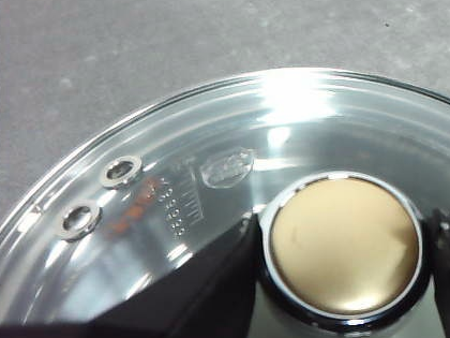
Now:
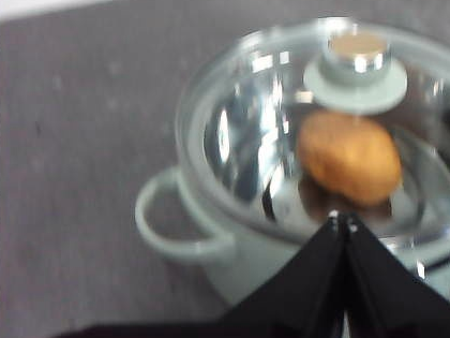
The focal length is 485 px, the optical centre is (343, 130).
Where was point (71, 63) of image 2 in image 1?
out of view
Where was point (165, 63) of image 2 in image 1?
[46, 77]
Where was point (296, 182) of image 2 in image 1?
hidden
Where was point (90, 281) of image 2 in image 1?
out of view
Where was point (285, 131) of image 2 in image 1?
hidden
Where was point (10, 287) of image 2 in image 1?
out of view
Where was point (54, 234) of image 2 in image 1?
out of view
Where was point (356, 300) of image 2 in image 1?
on the gripper
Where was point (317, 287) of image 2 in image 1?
on the gripper
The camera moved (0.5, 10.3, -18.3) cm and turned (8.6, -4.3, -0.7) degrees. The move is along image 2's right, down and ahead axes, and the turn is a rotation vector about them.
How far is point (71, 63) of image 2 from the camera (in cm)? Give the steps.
In image 1: out of view, so can't triangulate
Depth by eye ≈ 62.6 cm
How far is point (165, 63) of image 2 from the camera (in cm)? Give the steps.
In image 1: (46, 77)
Lens distortion: small
Without the rotation = (46, 77) rotated by (-8.6, 4.3, 0.7) degrees = (96, 147)
Parallax in y = 147 − 63 = 84 px
Pixels from centre = 147 − 130 = 17 px
Depth = (focal length × move down − pixels from centre × move ahead) ÷ parallax = (485 × 10.3 − 17 × (-18.3)) ÷ 84 = (4995.5 − (-311.1)) ÷ 84 = 5306.6 ÷ 84 = 63.2 cm
